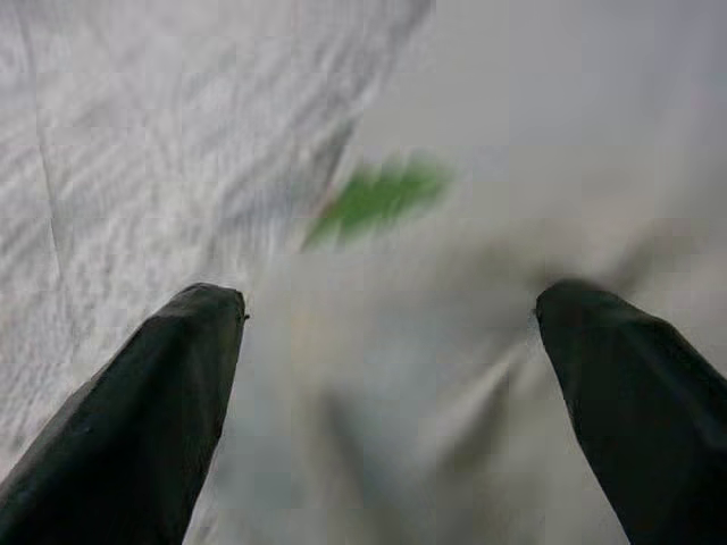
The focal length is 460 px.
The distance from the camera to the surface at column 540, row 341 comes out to 0.11 meters.
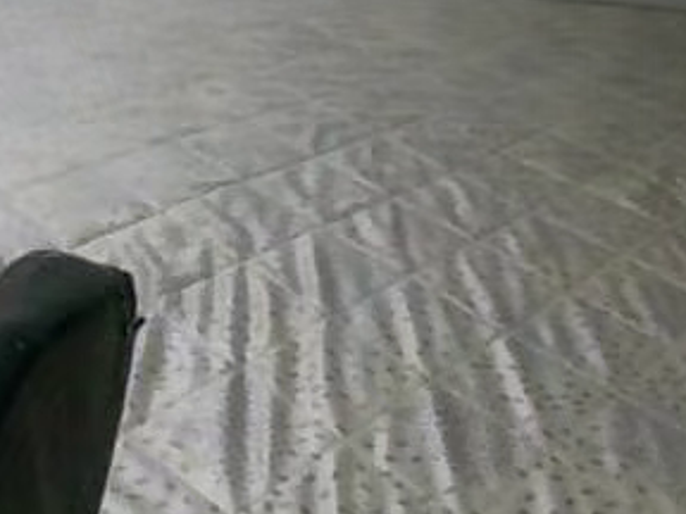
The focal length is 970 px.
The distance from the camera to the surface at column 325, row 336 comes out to 0.71 meters.
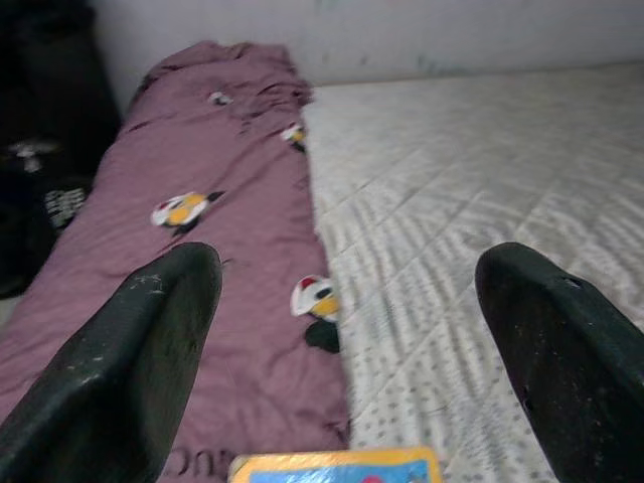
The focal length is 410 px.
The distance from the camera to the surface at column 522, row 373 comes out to 0.08 meters.
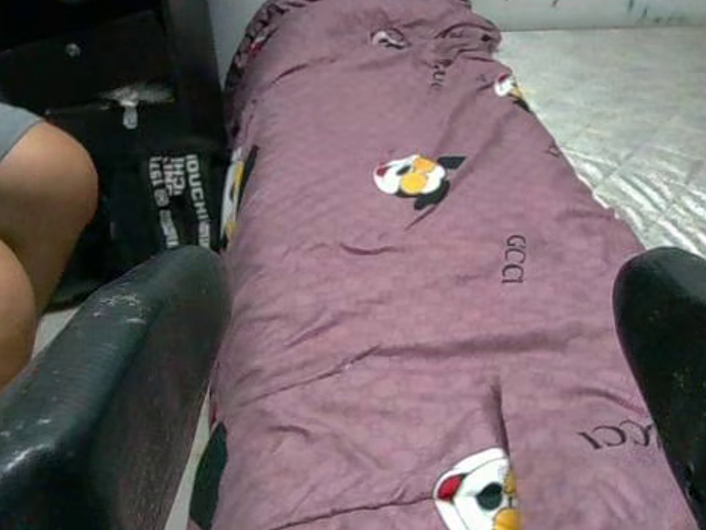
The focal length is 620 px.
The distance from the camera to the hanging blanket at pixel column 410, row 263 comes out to 0.66 meters.
